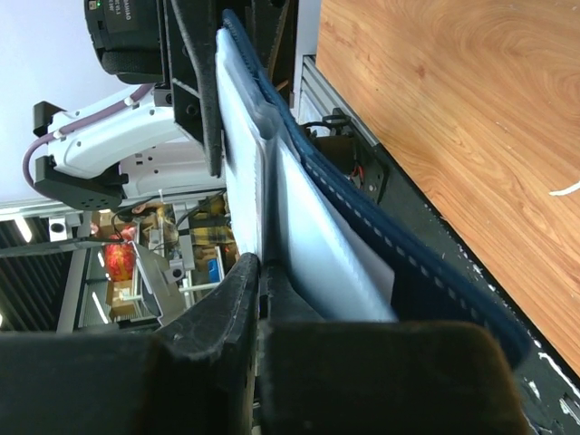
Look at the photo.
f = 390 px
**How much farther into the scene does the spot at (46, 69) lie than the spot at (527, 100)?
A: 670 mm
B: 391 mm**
B

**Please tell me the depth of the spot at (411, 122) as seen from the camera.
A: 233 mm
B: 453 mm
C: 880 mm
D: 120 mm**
B

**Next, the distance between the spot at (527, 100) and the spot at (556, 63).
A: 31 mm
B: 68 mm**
A

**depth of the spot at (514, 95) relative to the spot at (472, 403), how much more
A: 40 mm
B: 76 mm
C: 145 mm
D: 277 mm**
D

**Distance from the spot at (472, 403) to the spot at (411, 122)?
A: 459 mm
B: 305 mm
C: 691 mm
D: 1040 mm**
A

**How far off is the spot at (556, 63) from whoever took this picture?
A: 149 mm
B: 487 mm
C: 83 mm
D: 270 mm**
D

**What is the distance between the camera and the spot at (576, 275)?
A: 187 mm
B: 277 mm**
B

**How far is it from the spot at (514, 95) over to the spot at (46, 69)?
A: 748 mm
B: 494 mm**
A

